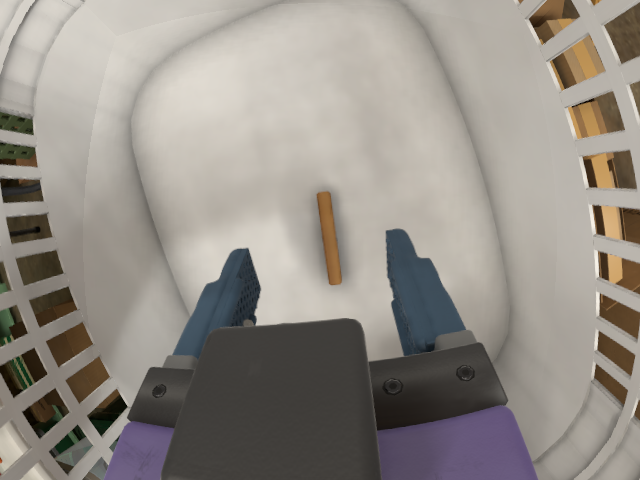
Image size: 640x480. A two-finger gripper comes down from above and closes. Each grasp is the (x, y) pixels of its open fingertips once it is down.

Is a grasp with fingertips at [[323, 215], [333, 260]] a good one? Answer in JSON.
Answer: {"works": false, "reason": "too_narrow"}

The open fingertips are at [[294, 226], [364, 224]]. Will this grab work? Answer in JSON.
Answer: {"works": true}

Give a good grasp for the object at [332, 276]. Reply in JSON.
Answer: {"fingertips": [[309, 240], [350, 235]]}

